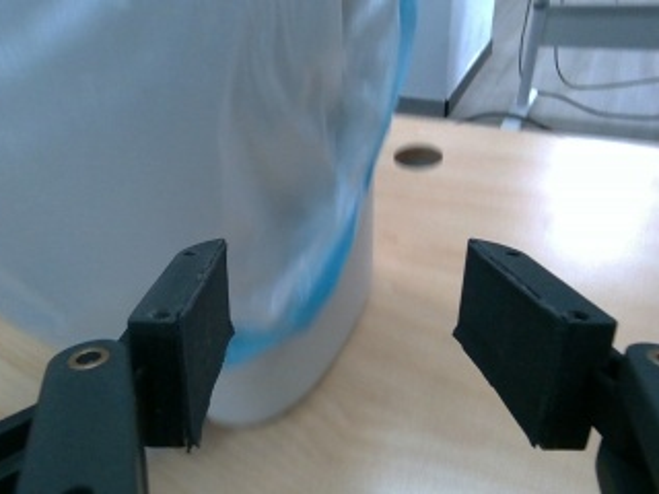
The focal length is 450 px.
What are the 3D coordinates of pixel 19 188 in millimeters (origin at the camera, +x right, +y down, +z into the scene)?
(-88, -17, 122)

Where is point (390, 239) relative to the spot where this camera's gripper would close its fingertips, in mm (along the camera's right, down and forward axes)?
(47, -12, 259)

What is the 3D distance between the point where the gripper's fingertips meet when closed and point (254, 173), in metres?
0.053

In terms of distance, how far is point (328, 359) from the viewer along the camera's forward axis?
0.896ft

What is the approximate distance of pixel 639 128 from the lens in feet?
5.334

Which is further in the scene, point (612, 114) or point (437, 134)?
point (612, 114)

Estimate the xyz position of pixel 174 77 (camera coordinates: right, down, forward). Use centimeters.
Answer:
(-4.0, -4.3, 11.2)

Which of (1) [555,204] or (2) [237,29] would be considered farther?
(1) [555,204]

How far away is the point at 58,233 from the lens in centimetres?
13.3

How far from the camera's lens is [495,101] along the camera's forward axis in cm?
188.5

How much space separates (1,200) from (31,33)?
0.164 feet

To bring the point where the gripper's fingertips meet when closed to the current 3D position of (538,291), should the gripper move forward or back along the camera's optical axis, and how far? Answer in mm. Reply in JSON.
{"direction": "back", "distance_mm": 32}

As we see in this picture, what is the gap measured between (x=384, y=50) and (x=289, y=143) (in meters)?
0.062

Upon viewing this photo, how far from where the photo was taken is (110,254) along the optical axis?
141 mm

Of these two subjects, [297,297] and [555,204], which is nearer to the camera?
[297,297]

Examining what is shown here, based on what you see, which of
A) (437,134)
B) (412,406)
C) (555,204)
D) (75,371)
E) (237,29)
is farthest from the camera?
(437,134)

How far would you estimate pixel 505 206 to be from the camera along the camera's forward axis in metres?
0.390

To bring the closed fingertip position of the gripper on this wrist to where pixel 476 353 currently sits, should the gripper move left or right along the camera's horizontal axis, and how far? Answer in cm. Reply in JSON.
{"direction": "right", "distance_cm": 2.8}

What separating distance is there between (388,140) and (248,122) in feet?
1.265

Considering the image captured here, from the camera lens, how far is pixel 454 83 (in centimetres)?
182.3

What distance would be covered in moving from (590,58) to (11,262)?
2.526 m

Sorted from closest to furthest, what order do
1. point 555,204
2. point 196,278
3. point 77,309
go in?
1. point 196,278
2. point 77,309
3. point 555,204

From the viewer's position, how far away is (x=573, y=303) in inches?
3.00

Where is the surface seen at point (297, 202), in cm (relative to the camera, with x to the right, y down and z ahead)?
(-1.3, -1.7, 17.4)

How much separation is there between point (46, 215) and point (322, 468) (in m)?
0.185

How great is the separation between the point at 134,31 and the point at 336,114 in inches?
3.25

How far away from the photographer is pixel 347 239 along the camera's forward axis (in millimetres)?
195
